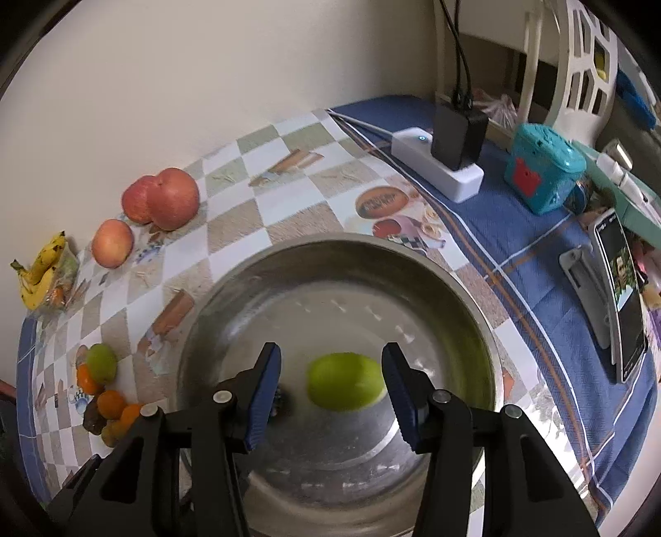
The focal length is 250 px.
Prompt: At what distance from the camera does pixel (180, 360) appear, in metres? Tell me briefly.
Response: In this image, the depth of pixel (180, 360) is roughly 0.166 metres.

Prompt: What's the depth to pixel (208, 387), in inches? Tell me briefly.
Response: Measured from the camera, pixel (208, 387) is 7.0 inches away.

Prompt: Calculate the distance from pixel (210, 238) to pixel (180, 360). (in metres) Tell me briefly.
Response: Taking depth into account, pixel (210, 238) and pixel (180, 360) are 0.142 metres apart.

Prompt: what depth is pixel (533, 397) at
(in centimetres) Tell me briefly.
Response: The distance between the lens and pixel (533, 397) is 13.5 centimetres.

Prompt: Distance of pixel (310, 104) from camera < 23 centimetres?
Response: no

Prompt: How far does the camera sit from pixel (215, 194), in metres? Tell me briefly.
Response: From the viewpoint of this photo, pixel (215, 194) is 0.310 metres away.

